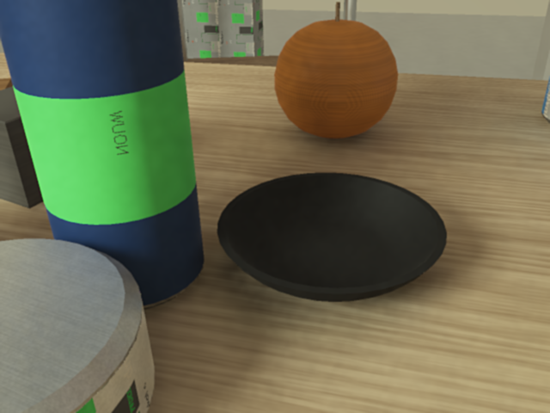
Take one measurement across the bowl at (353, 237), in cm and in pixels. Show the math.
Physical size ≈ 8.5 cm
Endpoints: (218, 237), (446, 237)
Size in pixels = 446 − 218 = 228 px
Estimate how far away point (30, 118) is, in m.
0.16
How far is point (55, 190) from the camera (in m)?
0.17
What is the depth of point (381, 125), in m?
0.35
